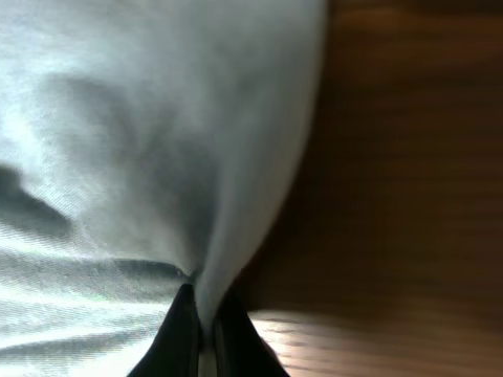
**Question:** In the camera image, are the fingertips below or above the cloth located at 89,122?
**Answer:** In the camera image, the fingertips are below the cloth located at 89,122.

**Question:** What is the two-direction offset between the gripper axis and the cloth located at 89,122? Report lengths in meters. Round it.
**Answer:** It's 0.03 m left and 0.05 m up.

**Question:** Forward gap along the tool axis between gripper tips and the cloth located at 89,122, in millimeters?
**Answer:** Estimated 14 mm.

